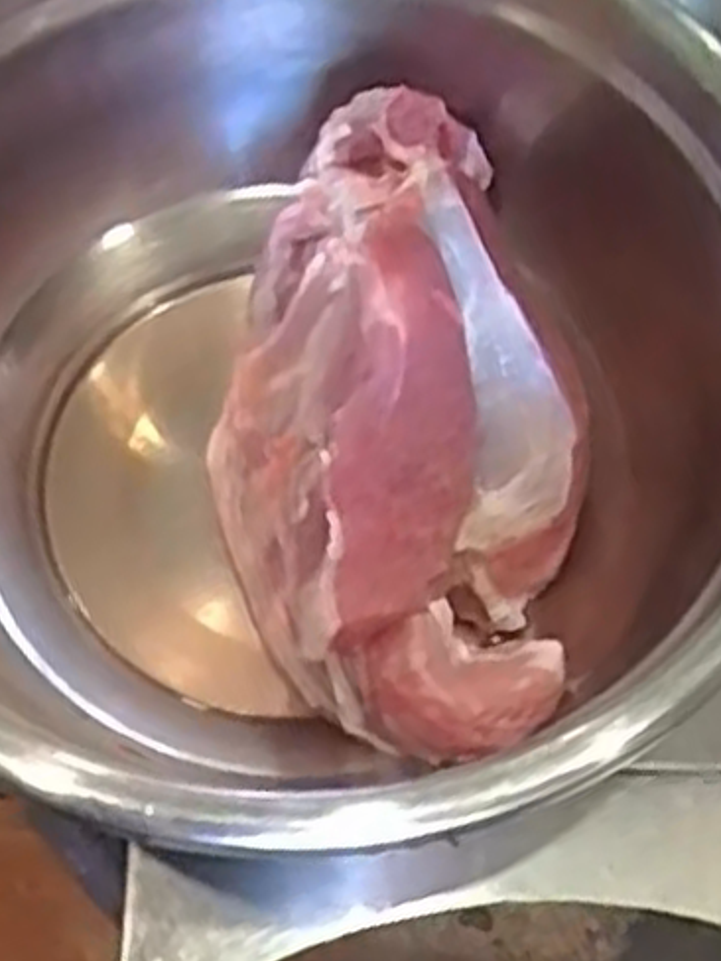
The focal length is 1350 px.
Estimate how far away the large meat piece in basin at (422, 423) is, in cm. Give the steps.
Edge pixels: (434, 94), (362, 740)
Physical size ≈ 19.6 cm
Size in the image = sqrt((434 - 362)^2 + (740 - 94)^2) = 650 px
Distance from the camera = focal length * physical size / size in the image = 1350 * 19.6 / 650 = 40.7 cm
